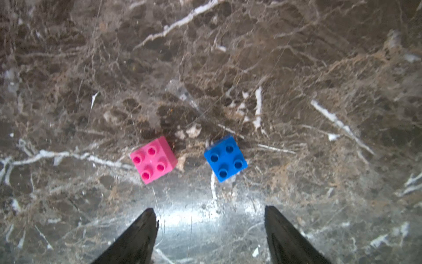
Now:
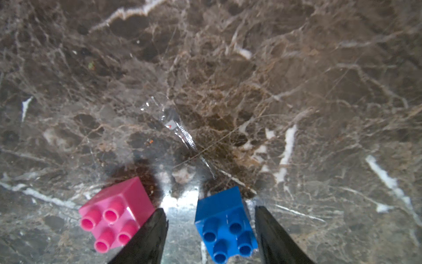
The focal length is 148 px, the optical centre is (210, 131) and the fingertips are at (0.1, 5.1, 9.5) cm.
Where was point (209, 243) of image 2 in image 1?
[214, 163]
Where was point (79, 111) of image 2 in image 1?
[126, 97]
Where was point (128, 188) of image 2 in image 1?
[160, 138]
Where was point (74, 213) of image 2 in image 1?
[121, 170]
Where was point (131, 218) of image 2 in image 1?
[163, 155]
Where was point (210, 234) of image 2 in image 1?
[215, 157]
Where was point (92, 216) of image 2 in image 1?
[139, 154]
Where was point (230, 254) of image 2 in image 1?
[230, 172]
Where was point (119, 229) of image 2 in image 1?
[157, 161]
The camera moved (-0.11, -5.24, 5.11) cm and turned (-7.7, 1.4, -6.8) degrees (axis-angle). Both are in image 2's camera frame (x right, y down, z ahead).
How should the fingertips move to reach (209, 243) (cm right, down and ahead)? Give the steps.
In image 1: (214, 163)
Lens distortion: small
With the camera's turn undone = (214, 163) rotated by (7.7, -1.4, 6.8) degrees = (208, 143)
Shift in y = 143 − 243 = -100 px
Pixels from centre = 143 − 131 = 12 px
Depth = (focal length × move down − pixels from centre × move ahead) ÷ shift = (148 × (-5.24) − 12 × 5.11) ÷ (-100) = (-775.52 − 61.32) ÷ (-100) = -836.84 ÷ (-100) = 8.4 cm
Right of the camera ≈ 0.0 cm
Down from the camera ≈ 5.9 cm
From the fingertips = (right, down, depth) − fingertips = (0.0, 5.9, 8.4) − (0.1, 5.1, 9.5) = (-0.1, 0.8, -1.1) cm
Is that point where the fingertips would close? yes
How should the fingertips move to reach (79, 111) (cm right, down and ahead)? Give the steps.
In image 1: (126, 97)
Lens distortion: small
With the camera's turn undone = (126, 97) rotated by (7.7, -1.4, 6.8) degrees = (123, 64)
Shift in y = 64 − 111 = -47 px
Pixels from centre = 64 − 131 = -67 px
Depth = (focal length × move down − pixels from centre × move ahead) ÷ shift = (148 × (-5.24) − (-67) × 5.11) ÷ (-47) = (-775.52 − (-342.37)) ÷ (-47) = -433.15 ÷ (-47) = 9.2 cm
Right of the camera = (x − centre x) × depth ÷ focal length = (79 − 210) × 9.2 ÷ 148 = -8.1 cm
Down from the camera = (y − centre y) × depth ÷ focal length = (111 − 131) × 9.2 ÷ 148 = -1.2 cm
From the fingertips = (right, down, depth) − fingertips = (-8.1, -1.2, 9.2) − (0.1, 5.1, 9.5) = (-8.2, -6.3, -0.3) cm
Is that point where the fingertips would close? no
